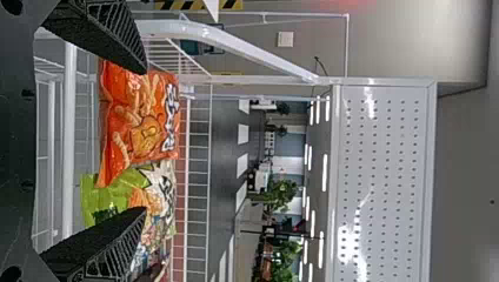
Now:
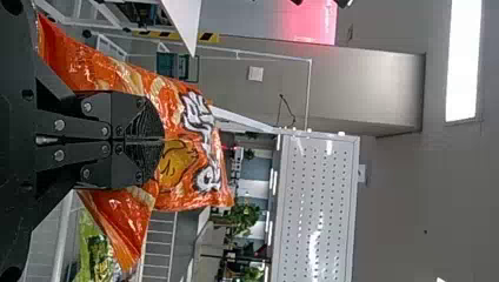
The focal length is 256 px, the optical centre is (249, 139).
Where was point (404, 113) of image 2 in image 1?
[464, 67]
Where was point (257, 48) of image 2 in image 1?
[285, 11]
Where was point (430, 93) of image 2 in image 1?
out of view
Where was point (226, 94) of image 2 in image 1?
[255, 65]
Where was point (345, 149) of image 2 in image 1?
[416, 98]
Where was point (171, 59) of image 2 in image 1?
hidden
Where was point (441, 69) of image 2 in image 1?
out of view
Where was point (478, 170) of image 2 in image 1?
out of view
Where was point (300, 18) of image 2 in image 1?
out of view
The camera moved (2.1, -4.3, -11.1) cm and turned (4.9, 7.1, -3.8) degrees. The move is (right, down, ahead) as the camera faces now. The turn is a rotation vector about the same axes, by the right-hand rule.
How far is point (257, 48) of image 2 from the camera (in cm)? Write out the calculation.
Same point in image 1: (285, 11)
Lens distortion: small
Corrected for the turn = (285, 11) rotated by (-4.9, -7.1, 3.8) degrees = (260, 40)
Parallax in y = 40 − 48 = -8 px, too small to triangulate
Depth ≈ 238.1 cm
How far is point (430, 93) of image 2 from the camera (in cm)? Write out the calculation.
Same point in image 1: out of view, so can't triangulate
Depth ≈ 220.3 cm
